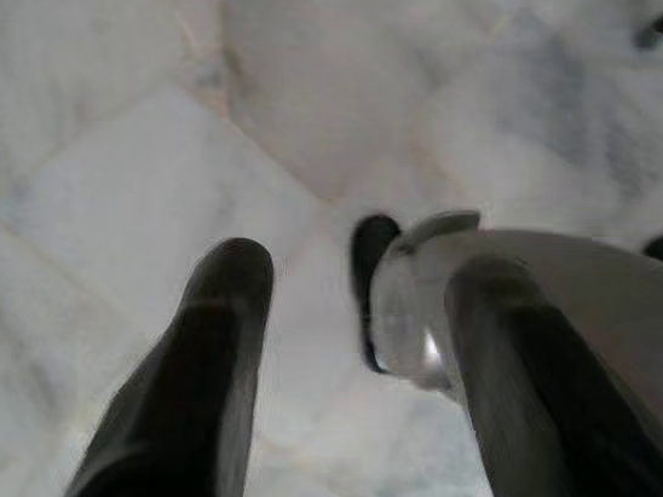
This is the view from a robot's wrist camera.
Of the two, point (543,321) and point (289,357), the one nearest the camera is point (543,321).
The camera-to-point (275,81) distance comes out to 603 mm.
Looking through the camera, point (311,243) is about 616 mm away.
